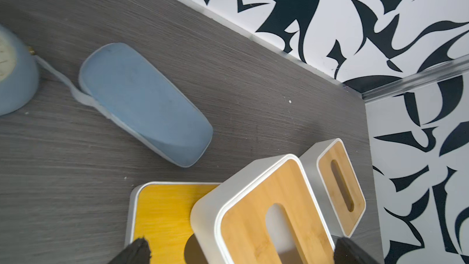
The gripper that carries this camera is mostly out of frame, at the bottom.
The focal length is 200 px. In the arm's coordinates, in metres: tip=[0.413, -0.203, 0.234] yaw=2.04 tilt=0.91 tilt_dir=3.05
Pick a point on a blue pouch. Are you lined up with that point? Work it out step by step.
Blue pouch: pixel (143, 101)
Spot straight below the gripper: (169, 224)
Offset right in the image ≈ -0.030 m
Offset up in the image ≈ 0.133 m
Image right, in the arm's axes = (cos(yaw), sin(yaw)) = (cos(2.04), sin(2.04)) = (-0.452, 0.892)
Image up, in the arm's axes = (-sin(yaw), cos(yaw)) = (-0.892, -0.452)
Move = offset right × image right + offset up × image up = -0.030 × (-0.452, 0.892) + 0.133 × (-0.892, -0.452) = (-0.105, -0.087) m
Goal = tip + move = (0.413, -0.203) + (-0.105, -0.087) = (0.308, -0.290) m
Length of the move = √((-0.105)² + (-0.087)²) = 0.136 m
Lined up (within 0.02 m)? 0.136 ≥ 0.02, so no
